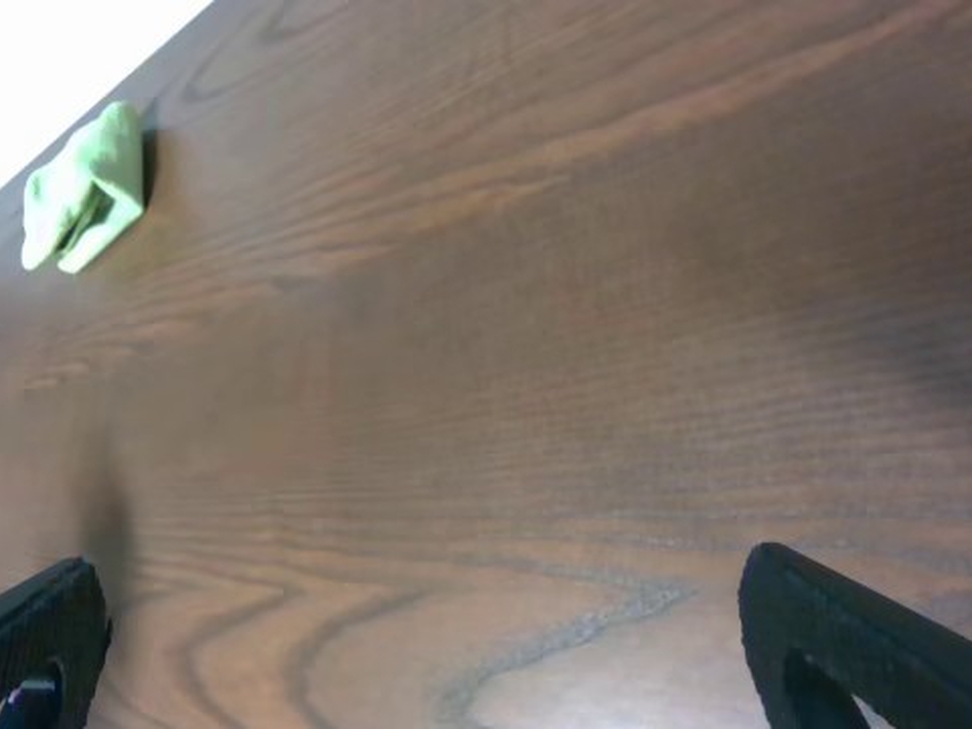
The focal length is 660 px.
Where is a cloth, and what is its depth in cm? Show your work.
Position in the image: (86, 189)
Edge pixels: (55, 160), (120, 232)
Apparent size = √((120 − 55)² + (232 − 160)²) = 97 px
Physical size ≈ 8.1 cm
Depth = focal length × physical size ÷ apparent size = 660 × 8.1 ÷ 97 = 55.1 cm
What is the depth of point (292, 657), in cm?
32.5
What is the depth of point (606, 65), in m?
0.30
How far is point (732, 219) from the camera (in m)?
0.24
